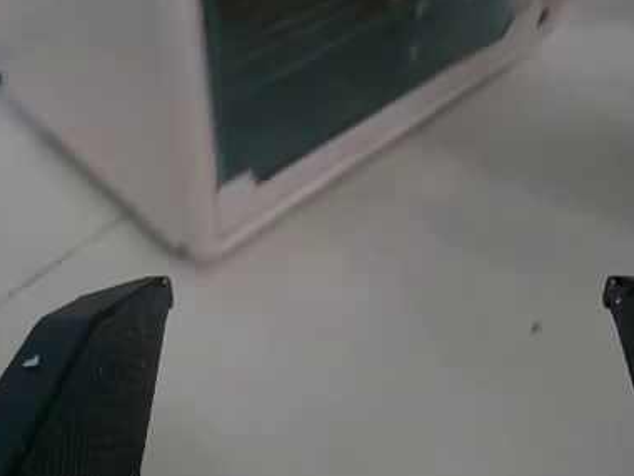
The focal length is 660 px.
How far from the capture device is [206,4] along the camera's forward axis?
0.230 m

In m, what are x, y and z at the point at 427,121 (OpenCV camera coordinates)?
(0.069, -0.073, 0.411)

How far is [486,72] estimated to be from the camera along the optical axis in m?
0.424

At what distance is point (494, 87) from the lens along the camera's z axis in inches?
17.20

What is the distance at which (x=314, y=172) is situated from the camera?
0.346 meters

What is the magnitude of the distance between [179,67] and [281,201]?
11.3cm

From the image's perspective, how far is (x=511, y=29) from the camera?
414mm

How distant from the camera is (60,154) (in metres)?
0.373

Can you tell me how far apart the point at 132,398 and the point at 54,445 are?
0.022 metres

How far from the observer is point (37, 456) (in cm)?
6.2

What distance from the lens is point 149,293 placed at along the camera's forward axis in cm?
9.6

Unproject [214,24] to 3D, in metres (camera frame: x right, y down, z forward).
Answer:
(-0.037, -0.078, 0.239)

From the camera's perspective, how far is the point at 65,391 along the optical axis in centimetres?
6.8

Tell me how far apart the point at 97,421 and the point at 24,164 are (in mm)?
328

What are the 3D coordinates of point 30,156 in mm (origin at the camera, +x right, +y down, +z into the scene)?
(-160, -46, 371)

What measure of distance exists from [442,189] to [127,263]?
0.574 ft
